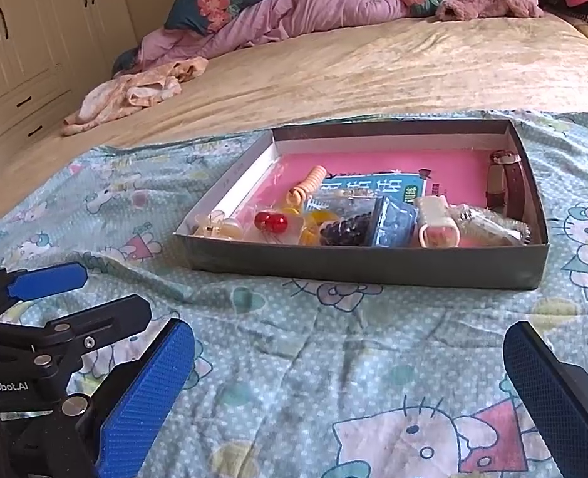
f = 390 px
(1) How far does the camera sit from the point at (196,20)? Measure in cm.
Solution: 132.8 cm.
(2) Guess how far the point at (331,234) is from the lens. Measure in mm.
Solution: 288 mm.
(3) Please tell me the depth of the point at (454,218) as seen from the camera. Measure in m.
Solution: 0.252 m.
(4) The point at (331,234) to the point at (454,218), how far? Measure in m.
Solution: 0.091 m.
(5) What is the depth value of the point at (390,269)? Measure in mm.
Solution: 265 mm.
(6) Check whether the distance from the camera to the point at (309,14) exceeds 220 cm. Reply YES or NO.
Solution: NO.
